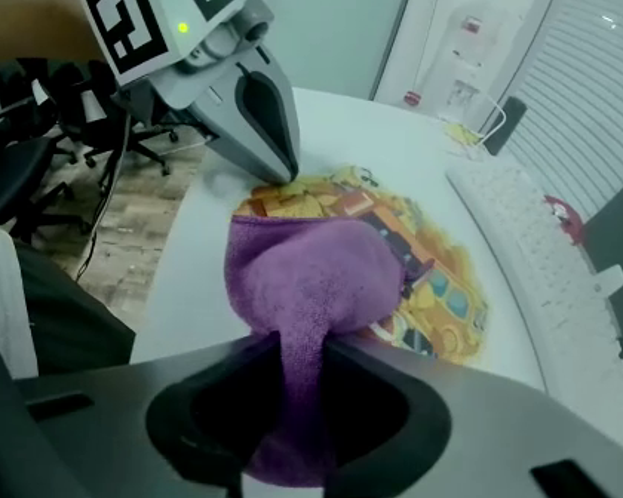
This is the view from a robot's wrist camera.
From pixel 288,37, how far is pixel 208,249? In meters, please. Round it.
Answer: 1.49
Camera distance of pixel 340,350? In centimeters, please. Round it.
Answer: 9
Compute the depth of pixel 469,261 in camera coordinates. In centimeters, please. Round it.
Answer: 19
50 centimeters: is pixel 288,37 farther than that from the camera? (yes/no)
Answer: Yes.
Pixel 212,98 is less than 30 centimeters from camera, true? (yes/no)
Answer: Yes.
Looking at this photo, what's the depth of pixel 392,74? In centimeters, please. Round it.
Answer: 125
